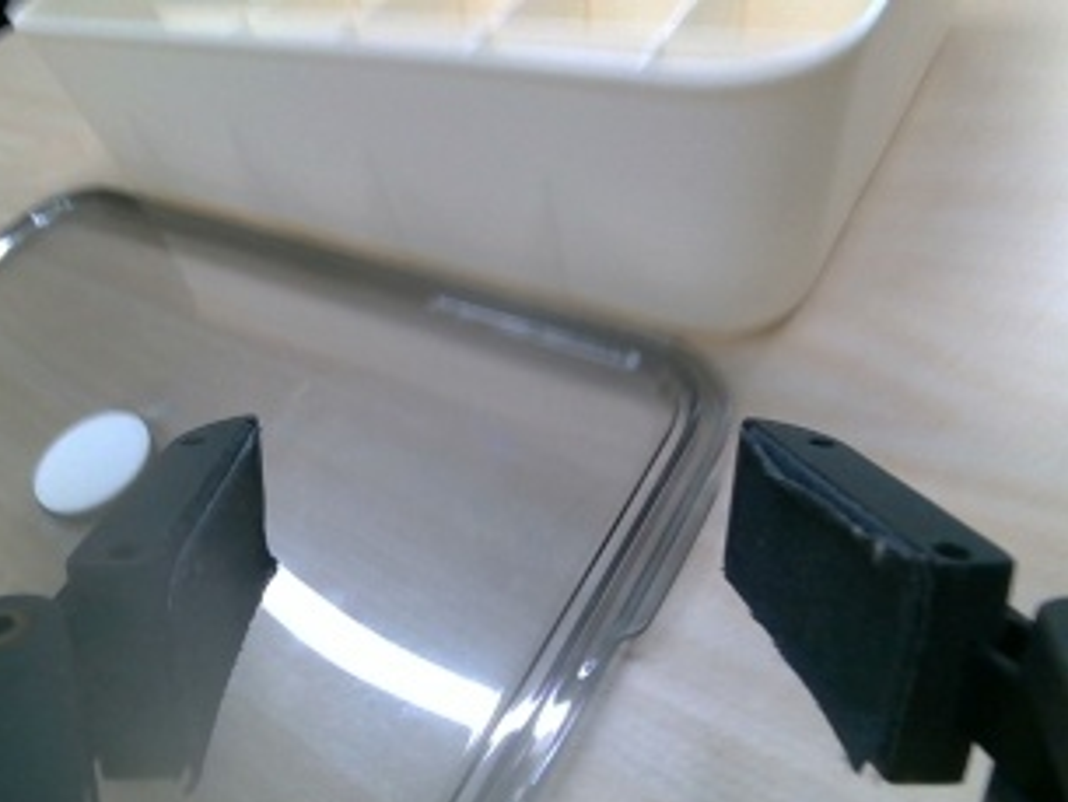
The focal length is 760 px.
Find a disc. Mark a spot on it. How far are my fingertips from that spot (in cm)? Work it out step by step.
Where the fingertips would meet: at (489, 478), depth ≈ 11.2 cm
Disc: at (92, 464), depth ≈ 22.0 cm
Ahead = object depth − fingertip depth = 22.0 − 11.2 = 10.8 cm
Right of the fingertips ≈ -10.6 cm
Down from the fingertips ≈ 0.4 cm
Distance = √(ahead² + right² + down²) = √(10.8² + (-10.6)² + 0.4²) = 15.1 cm
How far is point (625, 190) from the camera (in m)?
0.170
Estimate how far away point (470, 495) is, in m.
0.185
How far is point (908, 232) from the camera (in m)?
0.206
